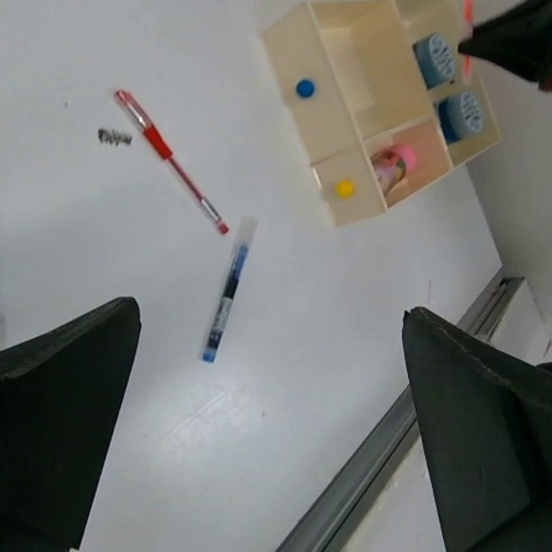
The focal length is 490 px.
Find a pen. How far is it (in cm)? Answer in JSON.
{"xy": [123, 98], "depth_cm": 39.9}
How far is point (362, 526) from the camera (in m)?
0.502
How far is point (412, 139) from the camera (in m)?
0.614
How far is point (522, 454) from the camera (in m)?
0.073
